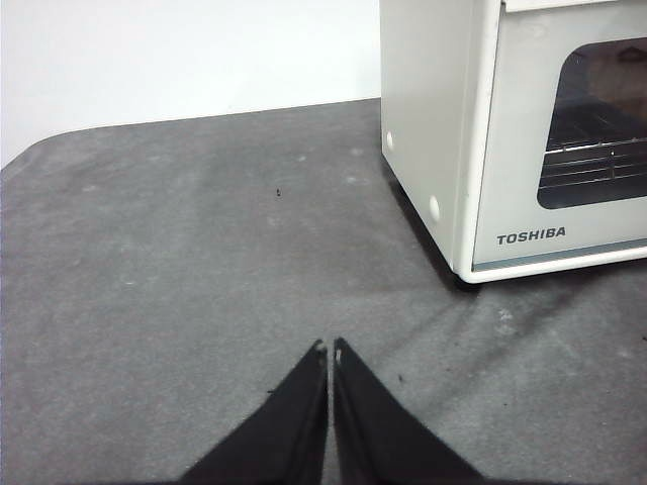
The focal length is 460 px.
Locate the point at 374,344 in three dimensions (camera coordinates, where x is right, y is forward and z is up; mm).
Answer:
(27, 281, -62)

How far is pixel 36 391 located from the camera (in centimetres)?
27.1

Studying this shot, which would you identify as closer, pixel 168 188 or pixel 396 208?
pixel 396 208

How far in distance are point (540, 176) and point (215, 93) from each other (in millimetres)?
538

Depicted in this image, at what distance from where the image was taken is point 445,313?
0.30 metres

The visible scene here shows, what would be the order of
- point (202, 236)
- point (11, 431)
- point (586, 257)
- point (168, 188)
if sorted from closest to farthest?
1. point (11, 431)
2. point (586, 257)
3. point (202, 236)
4. point (168, 188)

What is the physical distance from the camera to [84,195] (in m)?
0.49

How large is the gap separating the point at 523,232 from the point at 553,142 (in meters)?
0.05

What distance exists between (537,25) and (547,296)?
17.2cm

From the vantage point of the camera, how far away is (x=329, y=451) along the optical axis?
22.3 centimetres

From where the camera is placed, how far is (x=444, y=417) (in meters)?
0.23

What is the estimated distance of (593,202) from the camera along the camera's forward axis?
0.866 ft

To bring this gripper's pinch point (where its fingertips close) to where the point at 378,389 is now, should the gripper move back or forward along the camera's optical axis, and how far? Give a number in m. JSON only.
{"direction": "back", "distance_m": 0.042}

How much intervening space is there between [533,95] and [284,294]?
0.654 ft

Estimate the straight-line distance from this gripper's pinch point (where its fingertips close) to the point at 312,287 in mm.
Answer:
199

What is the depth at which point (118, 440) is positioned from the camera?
0.24 m

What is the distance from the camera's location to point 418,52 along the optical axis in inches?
11.53

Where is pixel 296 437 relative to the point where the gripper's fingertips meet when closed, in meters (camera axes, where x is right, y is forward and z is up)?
(-0.006, -0.058, -0.005)

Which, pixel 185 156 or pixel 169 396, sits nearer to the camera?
pixel 169 396

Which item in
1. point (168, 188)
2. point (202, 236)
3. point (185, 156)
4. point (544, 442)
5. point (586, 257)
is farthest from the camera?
point (185, 156)

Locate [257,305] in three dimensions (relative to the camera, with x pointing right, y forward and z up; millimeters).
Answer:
(-51, 319, -44)

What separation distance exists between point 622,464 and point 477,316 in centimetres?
10.8

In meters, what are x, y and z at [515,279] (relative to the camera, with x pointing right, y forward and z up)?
(0.127, 0.319, -0.025)

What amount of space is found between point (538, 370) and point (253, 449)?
0.23 m

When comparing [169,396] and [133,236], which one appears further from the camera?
[133,236]

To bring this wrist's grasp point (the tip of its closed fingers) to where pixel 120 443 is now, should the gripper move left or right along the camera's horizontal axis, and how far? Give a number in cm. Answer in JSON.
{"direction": "left", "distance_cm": 10.8}

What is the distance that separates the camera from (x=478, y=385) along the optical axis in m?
0.25
